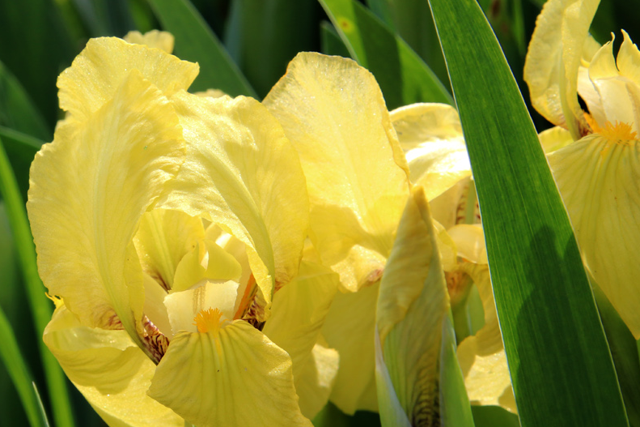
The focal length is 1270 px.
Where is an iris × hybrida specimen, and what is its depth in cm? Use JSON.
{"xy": [181, 261], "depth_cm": 23.2}
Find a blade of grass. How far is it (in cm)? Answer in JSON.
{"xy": [23, 255], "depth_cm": 30.6}
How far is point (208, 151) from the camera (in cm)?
21.8
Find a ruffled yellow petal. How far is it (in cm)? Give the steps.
Pixel: (103, 202)
Edges: (76, 315), (133, 44)
Size in the image = √((133 - 76)² + (315 - 44)²) = 277 px
True size ≈ 4.8 cm
Distance from the camera = focal length · true size / size in the image = 1270 · 4.8 / 277 = 22.0 cm
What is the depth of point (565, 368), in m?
0.223
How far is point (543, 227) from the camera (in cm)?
22.0
